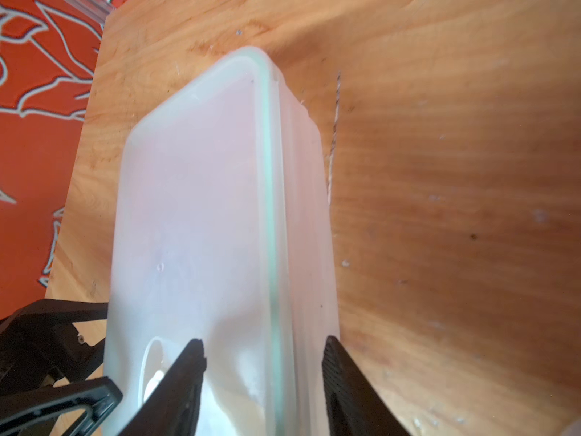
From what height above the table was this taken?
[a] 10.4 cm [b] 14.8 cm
[b] 14.8 cm
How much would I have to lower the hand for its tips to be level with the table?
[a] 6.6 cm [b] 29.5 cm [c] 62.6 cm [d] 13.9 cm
[a] 6.6 cm
